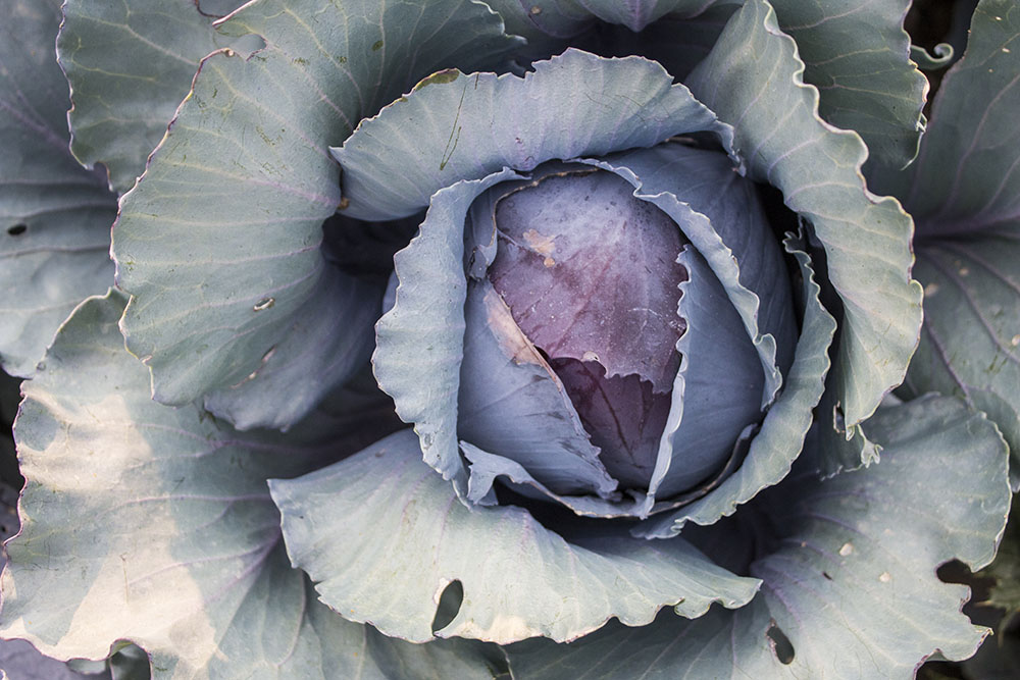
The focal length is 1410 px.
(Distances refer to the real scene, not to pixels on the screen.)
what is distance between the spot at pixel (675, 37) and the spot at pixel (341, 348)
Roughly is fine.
About 21 cm, straight-line.
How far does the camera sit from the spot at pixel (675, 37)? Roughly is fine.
I'd estimate 63 cm.
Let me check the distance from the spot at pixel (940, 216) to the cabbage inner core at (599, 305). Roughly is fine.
20 cm
